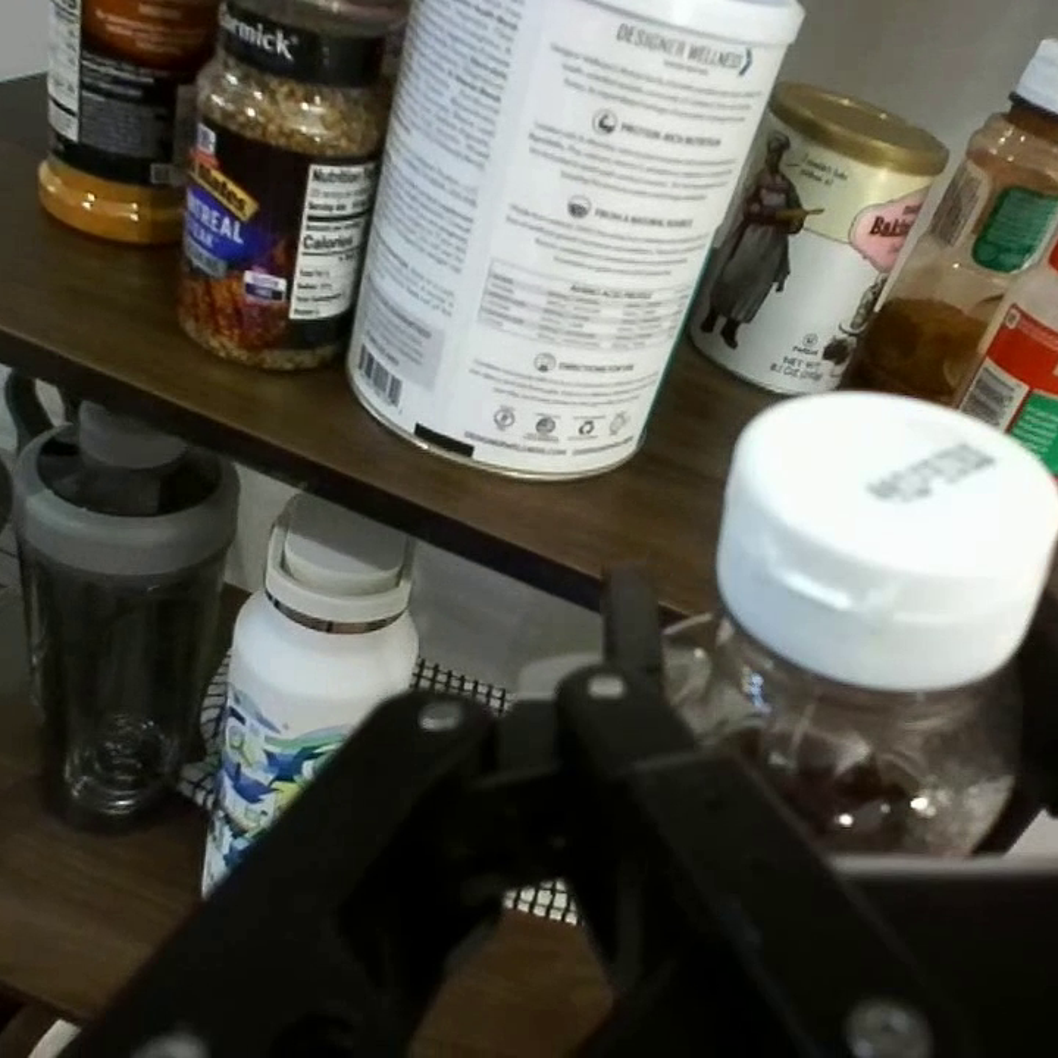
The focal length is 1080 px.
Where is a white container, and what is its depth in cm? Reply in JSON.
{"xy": [572, 221], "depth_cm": 27.7}
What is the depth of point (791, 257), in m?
0.398
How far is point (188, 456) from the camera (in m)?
0.483
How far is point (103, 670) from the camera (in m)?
0.514
